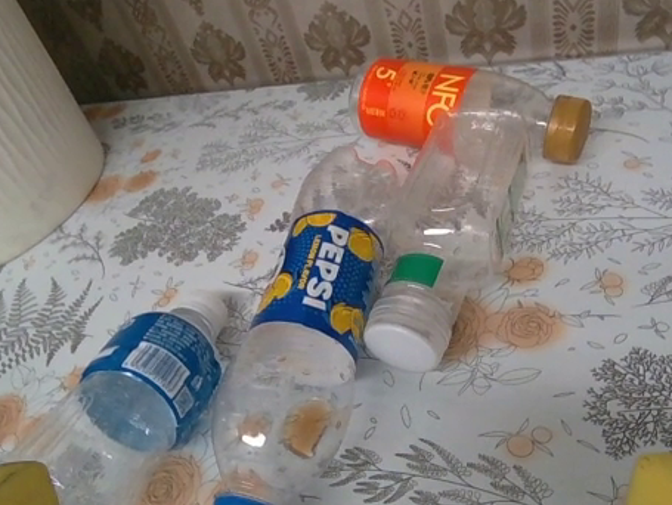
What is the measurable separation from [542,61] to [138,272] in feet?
1.258

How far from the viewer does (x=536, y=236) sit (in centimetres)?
34.1

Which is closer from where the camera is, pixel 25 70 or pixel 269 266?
pixel 269 266

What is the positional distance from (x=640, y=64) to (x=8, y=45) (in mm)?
486

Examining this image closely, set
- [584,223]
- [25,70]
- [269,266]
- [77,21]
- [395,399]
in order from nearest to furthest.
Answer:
[395,399] → [584,223] → [269,266] → [25,70] → [77,21]

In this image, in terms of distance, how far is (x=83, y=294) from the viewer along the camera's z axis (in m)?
0.429

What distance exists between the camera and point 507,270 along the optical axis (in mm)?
330

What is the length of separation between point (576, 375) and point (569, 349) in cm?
1.6

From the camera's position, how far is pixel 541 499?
0.239 meters

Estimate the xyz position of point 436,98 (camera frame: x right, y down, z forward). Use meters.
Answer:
(0.066, -0.101, 0.379)

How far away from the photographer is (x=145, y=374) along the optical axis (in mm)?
273

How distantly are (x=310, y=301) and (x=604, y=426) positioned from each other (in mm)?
144

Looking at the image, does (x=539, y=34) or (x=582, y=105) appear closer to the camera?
(x=582, y=105)

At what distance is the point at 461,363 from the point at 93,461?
0.180m

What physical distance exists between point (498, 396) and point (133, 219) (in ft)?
1.102

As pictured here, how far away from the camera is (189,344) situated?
0.297 m

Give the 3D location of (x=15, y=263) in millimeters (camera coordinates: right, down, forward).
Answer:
(-274, 10, 489)

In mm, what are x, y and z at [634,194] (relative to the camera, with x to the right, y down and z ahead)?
(178, -35, 342)

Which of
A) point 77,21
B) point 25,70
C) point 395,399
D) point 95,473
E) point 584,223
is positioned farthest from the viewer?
point 77,21

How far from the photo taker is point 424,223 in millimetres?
299

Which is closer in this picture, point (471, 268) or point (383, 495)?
point (383, 495)

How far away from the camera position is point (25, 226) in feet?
1.595

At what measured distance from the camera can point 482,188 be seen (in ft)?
1.017
